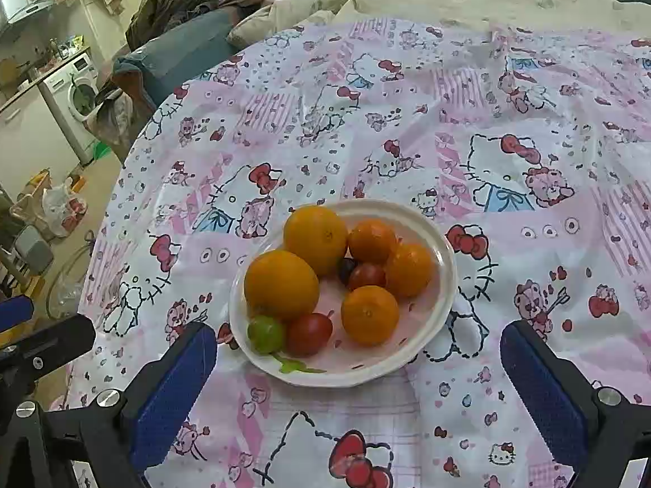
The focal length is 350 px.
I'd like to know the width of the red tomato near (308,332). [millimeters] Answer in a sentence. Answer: The red tomato near (308,332) has a width of 35 millimeters.
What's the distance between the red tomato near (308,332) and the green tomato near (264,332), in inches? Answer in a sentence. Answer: The vector from the red tomato near (308,332) to the green tomato near (264,332) has a length of 1.3 inches.
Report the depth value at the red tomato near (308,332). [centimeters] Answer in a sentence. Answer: In camera coordinates, the red tomato near (308,332) has a depth of 25.8 centimeters.
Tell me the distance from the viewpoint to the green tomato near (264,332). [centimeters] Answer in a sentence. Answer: The green tomato near (264,332) has a depth from the camera of 24.8 centimeters.
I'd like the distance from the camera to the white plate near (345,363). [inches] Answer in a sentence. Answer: In camera coordinates, the white plate near (345,363) has a depth of 9.8 inches.
